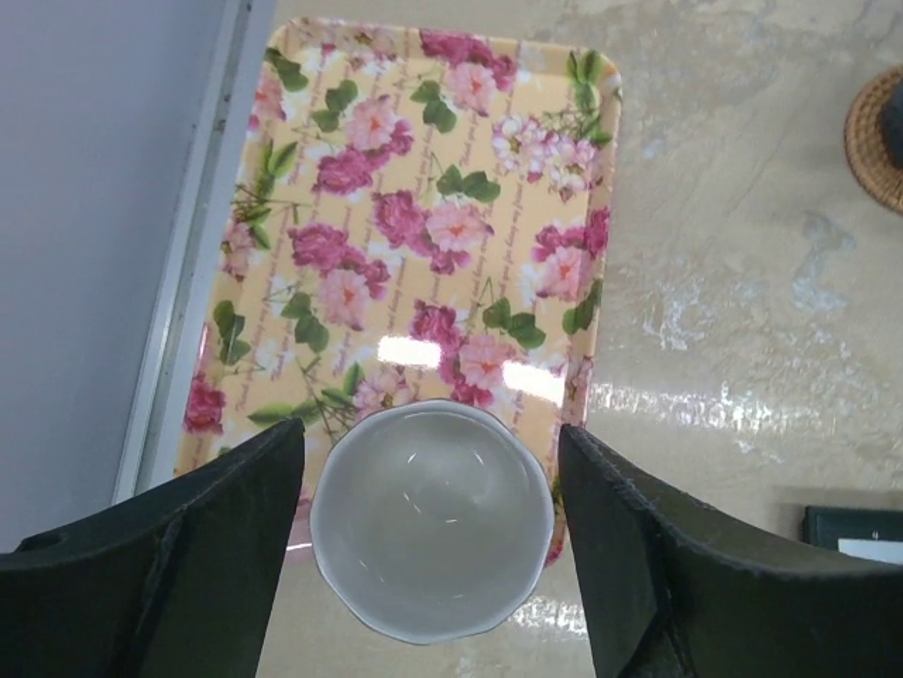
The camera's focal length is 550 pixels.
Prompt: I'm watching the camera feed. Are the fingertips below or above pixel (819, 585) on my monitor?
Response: Above

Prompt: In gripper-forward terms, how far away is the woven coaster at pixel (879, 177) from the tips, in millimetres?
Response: 199mm

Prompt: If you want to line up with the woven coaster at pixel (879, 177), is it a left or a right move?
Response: Right

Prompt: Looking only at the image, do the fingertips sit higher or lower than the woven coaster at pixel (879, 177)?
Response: Lower

